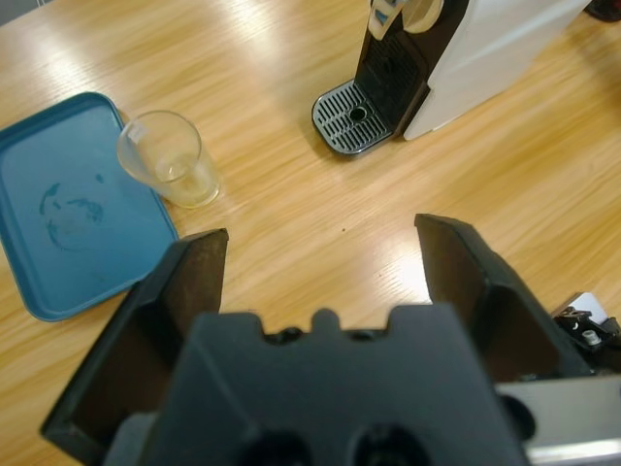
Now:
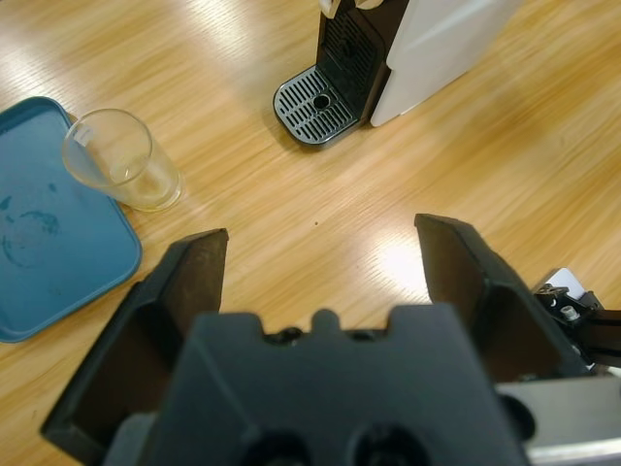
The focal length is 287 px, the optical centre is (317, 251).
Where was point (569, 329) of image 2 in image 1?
[588, 354]
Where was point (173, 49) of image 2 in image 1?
[219, 55]
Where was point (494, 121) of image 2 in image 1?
[525, 142]
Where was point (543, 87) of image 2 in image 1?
[577, 112]
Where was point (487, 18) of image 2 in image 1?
[527, 44]
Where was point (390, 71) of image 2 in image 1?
[429, 90]
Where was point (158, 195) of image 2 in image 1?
[198, 193]
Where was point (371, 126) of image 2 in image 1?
[403, 140]
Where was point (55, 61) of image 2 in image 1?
[108, 60]
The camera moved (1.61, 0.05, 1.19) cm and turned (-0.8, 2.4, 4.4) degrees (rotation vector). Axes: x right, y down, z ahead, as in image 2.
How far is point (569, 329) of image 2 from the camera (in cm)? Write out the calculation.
Match in image 1: (588, 354)
Lens distortion: small
With the camera's turn undone = (588, 354) rotated by (0.8, -2.4, -4.4) degrees = (572, 326)
Parallax in x = 572 - 569 = 3 px, too small to triangulate
Depth by eye ≈ 30.1 cm
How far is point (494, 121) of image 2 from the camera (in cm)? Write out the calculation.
Match in image 1: (525, 142)
Lens distortion: small
With the camera's turn undone = (525, 142) rotated by (0.8, -2.4, -4.4) degrees = (500, 126)
Parallax in x = 500 - 494 = 6 px, too small to triangulate
Depth by eye ≈ 37.5 cm
